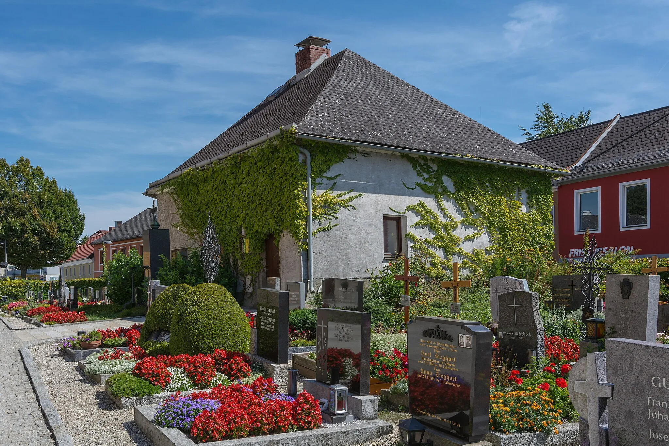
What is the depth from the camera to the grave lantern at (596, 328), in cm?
791.4
